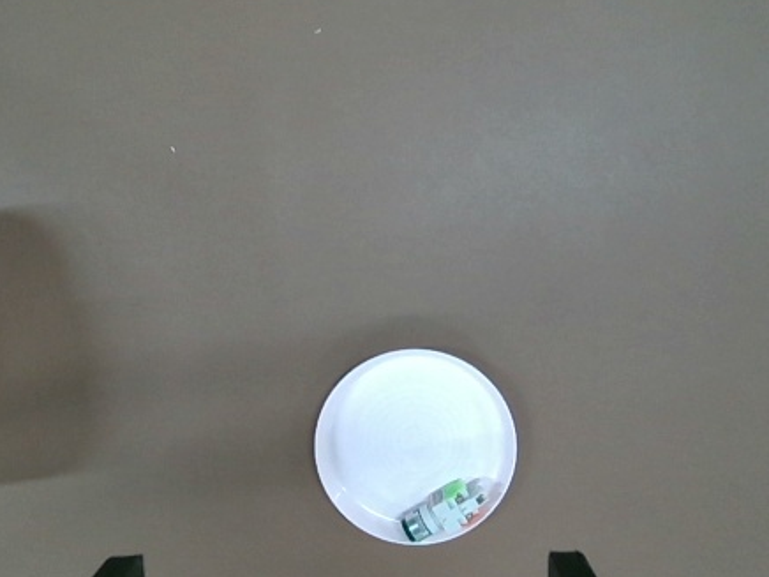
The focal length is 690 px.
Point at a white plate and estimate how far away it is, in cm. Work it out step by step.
Position in the image: (413, 422)
Edge pixels: (318, 471), (510, 417)
Apparent span = sqrt((510 - 318)**2 + (471 - 417)**2) = 199 px
Real span ~ 18.3 cm
Distance from the camera = focal length * real span / apparent span = 690 * 18.3 / 199 = 63.5 cm
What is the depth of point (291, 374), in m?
0.64
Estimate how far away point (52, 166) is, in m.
0.62
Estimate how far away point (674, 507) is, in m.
0.64
